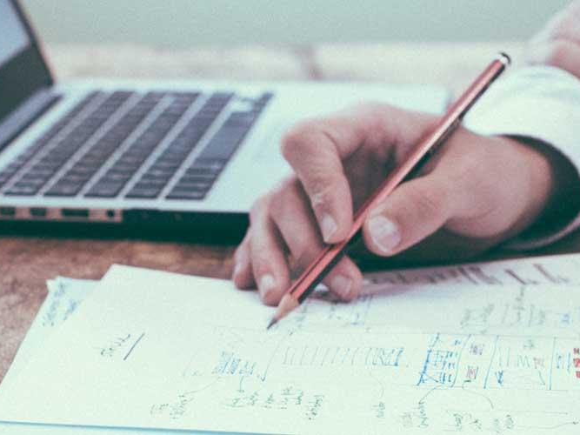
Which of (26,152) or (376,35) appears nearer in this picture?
(26,152)

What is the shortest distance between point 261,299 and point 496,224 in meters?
0.15

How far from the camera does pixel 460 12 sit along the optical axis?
5.37 ft

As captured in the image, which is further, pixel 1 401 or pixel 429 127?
pixel 429 127

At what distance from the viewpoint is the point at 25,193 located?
695mm

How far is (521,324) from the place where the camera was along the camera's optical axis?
52 centimetres

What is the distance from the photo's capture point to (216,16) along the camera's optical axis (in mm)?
1709

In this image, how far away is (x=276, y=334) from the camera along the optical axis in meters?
0.52

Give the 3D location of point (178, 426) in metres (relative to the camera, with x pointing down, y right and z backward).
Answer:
(0.09, -0.05, -0.44)

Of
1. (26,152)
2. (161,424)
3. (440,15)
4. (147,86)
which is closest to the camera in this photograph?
(161,424)

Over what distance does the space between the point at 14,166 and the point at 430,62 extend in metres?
0.50

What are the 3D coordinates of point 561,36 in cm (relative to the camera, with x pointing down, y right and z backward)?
(-14, 21, -80)

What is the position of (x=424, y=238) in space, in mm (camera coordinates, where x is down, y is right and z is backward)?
(12, 78, -609)

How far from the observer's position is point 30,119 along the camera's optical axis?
2.82ft

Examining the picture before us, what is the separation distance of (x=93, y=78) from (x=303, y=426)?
636 millimetres

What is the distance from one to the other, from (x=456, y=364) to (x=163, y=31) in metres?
1.37

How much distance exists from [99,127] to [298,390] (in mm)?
422

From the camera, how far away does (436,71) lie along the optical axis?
3.46 ft

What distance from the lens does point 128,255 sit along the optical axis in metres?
0.65

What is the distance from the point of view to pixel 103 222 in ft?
2.23

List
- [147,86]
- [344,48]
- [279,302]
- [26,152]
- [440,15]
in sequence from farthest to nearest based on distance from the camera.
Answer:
[440,15] → [344,48] → [147,86] → [26,152] → [279,302]

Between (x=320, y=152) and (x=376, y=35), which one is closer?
(x=320, y=152)

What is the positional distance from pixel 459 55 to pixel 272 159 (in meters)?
0.43
